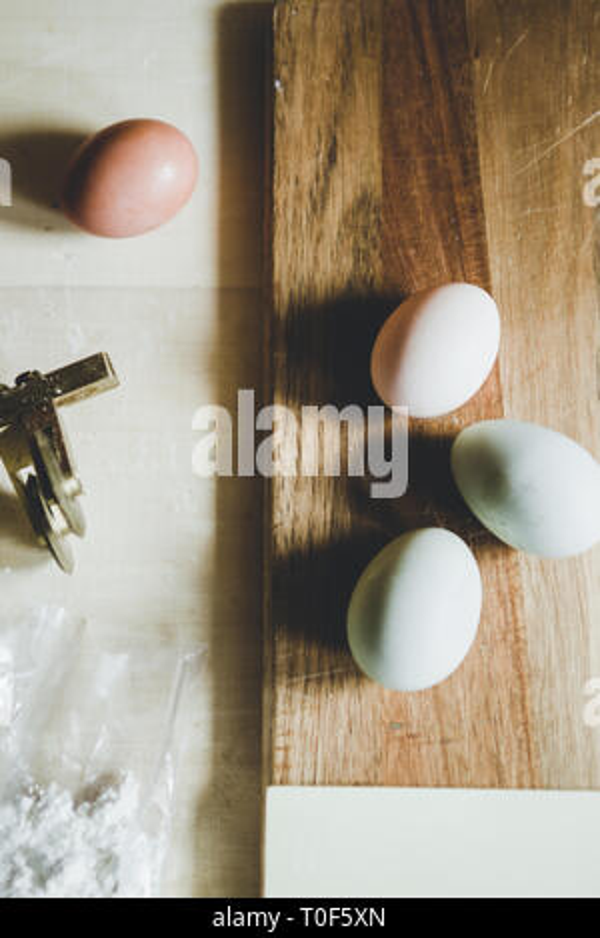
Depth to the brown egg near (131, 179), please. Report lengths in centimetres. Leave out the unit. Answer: 36.7
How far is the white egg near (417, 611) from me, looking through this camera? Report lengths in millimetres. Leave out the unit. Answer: 324
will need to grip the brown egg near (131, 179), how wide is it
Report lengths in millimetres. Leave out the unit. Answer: 41
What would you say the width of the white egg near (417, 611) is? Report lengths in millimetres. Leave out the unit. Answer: 42
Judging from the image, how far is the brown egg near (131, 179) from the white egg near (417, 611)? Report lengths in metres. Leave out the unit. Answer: 0.190
